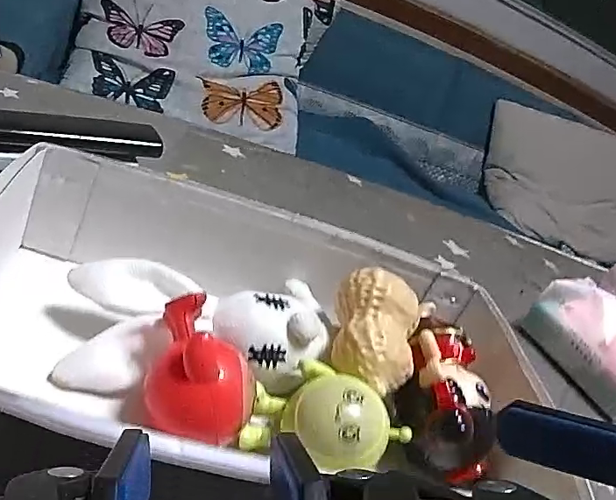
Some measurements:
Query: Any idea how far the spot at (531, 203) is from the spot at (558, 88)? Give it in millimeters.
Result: 756
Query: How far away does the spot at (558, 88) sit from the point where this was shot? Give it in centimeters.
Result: 247.4
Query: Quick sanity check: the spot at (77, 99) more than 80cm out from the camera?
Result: no
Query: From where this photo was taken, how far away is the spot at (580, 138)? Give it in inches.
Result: 80.3
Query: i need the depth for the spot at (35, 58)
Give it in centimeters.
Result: 128.1
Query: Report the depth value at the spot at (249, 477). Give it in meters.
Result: 0.197
